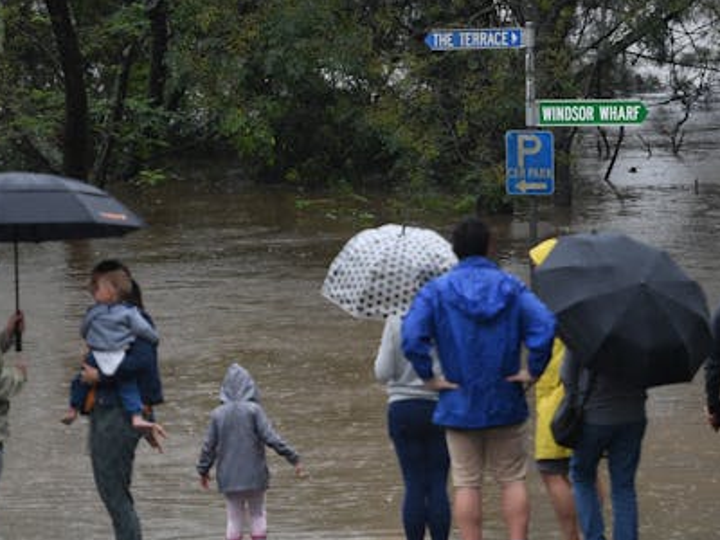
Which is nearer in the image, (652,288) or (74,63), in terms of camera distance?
(652,288)

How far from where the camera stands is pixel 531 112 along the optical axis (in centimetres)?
3426

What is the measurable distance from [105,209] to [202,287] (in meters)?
26.8

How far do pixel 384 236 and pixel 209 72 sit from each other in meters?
40.5

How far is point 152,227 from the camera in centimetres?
5985

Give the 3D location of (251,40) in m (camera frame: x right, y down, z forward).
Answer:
(-1.44, -3.04, 58.19)

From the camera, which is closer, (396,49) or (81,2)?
(396,49)

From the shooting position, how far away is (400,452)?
18987 millimetres

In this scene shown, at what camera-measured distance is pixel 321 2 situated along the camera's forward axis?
5585 centimetres

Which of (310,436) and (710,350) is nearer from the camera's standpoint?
(710,350)

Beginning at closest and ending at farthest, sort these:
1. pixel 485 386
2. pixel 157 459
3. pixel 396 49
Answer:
pixel 485 386 → pixel 157 459 → pixel 396 49

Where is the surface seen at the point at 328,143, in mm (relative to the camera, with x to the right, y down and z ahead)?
(-523, -2108, 72983)

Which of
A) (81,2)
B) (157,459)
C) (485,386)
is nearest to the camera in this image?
(485,386)

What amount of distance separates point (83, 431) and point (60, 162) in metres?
39.5

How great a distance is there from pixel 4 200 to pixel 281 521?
17.6ft

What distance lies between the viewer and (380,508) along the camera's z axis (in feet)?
82.3

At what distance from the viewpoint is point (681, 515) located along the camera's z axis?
24240mm

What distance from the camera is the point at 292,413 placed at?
31.7m

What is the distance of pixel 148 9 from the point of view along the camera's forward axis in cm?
6656

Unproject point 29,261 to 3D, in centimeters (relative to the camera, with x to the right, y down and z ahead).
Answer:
(-388, -10, 5166)

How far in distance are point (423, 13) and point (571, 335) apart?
126ft

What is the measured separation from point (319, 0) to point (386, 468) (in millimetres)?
28674

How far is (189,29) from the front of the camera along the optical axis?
64786 mm
